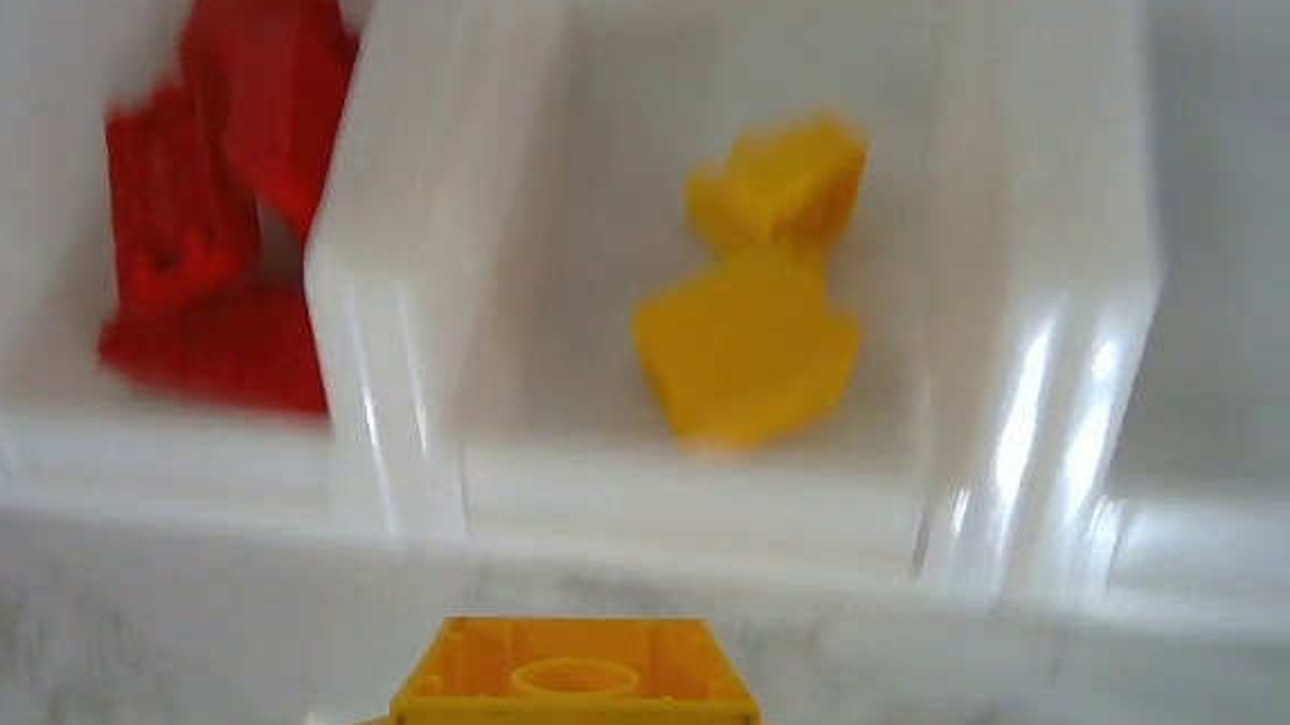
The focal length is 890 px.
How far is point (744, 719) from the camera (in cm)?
7.5
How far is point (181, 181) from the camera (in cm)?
22.3
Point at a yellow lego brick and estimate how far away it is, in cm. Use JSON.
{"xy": [746, 354], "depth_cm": 19.0}
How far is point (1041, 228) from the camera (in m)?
0.138
